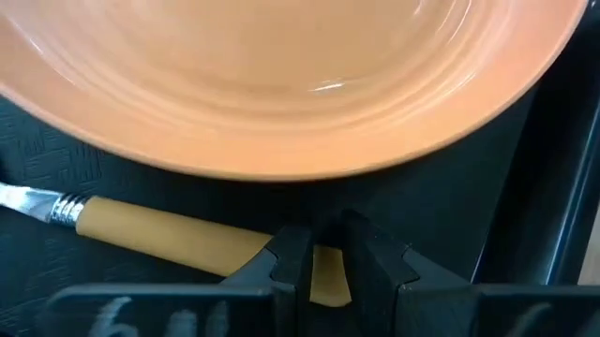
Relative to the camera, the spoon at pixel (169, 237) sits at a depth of 4 inches.
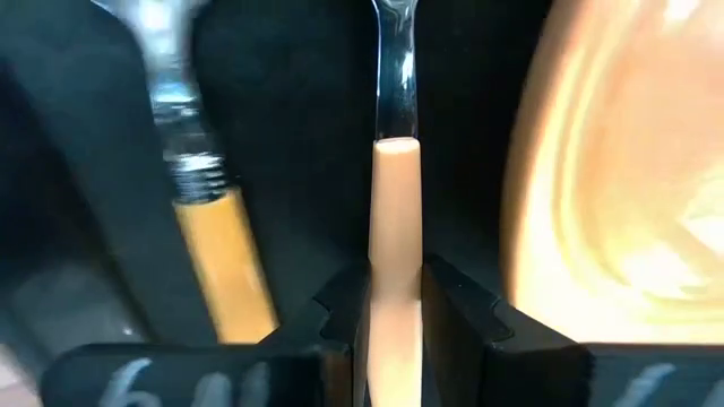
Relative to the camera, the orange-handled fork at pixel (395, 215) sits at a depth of 4 inches.
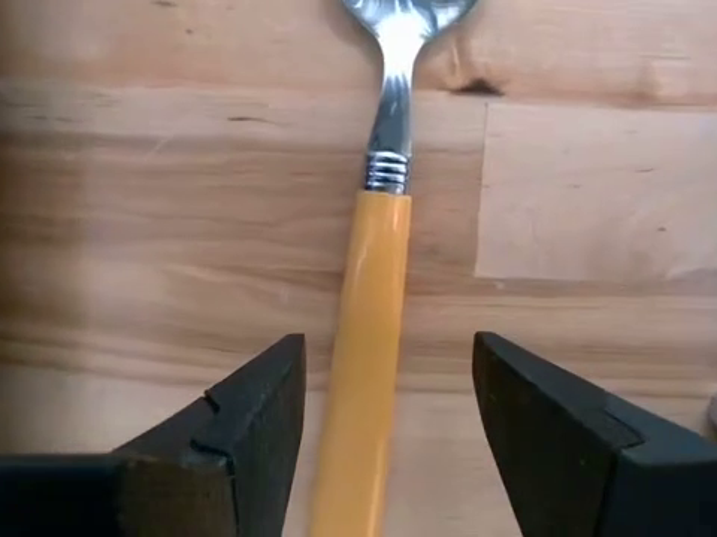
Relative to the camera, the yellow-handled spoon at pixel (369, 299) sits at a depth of 5 inches.
